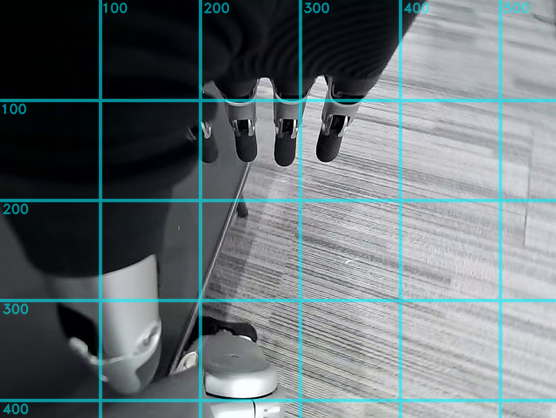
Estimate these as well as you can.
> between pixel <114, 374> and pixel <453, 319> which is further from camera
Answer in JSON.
{"answer": "pixel <453, 319>"}
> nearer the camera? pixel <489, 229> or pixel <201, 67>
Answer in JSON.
{"answer": "pixel <201, 67>"}
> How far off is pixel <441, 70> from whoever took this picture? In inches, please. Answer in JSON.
{"answer_in": 26.7}
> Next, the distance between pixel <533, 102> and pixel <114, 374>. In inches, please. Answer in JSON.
{"answer_in": 36.6}
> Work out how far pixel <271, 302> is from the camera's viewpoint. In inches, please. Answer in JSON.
{"answer_in": 22.4}
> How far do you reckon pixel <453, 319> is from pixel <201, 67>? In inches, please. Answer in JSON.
{"answer_in": 25.5}
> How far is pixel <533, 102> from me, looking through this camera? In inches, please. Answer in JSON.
{"answer_in": 25.2}
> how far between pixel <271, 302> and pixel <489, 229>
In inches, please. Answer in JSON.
{"answer_in": 18.8}
